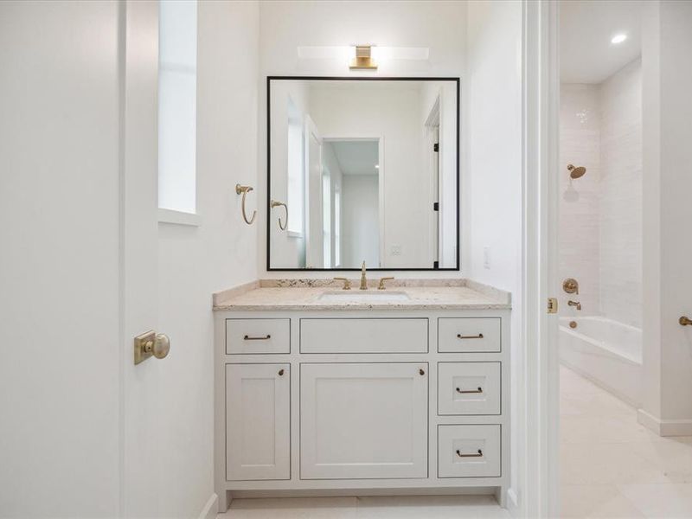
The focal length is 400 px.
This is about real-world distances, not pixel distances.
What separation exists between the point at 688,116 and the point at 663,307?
109cm

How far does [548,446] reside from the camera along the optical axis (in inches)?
56.2

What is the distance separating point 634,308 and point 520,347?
247 centimetres

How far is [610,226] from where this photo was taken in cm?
357

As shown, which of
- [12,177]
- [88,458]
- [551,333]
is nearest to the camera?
[12,177]

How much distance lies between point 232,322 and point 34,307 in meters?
1.18

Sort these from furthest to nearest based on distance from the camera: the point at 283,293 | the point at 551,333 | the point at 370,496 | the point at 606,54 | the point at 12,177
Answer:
1. the point at 606,54
2. the point at 283,293
3. the point at 370,496
4. the point at 551,333
5. the point at 12,177

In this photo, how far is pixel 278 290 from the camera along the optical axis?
2226mm

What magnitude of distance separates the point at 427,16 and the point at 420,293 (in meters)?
1.63

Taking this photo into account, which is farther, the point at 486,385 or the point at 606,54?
the point at 606,54

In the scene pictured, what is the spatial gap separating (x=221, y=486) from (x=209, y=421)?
30 centimetres

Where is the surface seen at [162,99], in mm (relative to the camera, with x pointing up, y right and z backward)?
(557, -639, -1406)

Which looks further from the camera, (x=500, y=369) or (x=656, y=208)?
(x=656, y=208)

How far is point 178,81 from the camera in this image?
143 centimetres

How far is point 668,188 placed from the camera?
2149mm

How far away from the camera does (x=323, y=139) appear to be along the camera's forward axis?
2329mm

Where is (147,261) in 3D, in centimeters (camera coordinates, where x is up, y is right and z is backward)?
(0, -35, -71)

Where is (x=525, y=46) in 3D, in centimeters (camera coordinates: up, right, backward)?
(78, 66, -143)

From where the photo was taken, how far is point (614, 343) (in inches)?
132

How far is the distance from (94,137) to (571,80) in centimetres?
422

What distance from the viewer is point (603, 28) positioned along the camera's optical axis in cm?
277

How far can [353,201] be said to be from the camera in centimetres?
234

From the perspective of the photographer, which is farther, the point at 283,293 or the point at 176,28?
the point at 283,293
